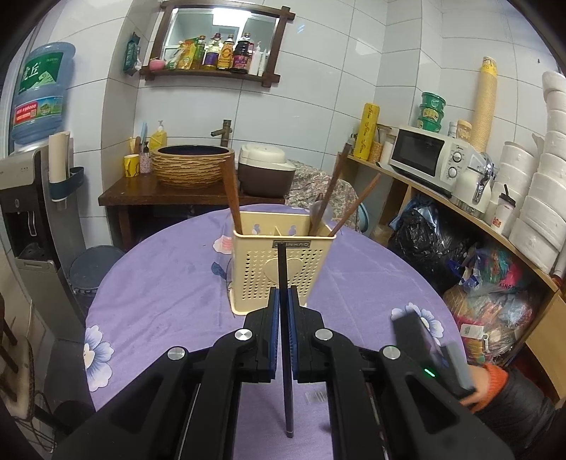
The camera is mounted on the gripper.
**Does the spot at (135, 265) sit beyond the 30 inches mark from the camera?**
No

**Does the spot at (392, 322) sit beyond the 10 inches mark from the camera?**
Yes

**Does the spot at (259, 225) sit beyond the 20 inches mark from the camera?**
No

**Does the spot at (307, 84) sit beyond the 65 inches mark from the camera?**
No

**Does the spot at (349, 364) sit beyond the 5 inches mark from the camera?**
No

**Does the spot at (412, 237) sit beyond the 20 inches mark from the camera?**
Yes

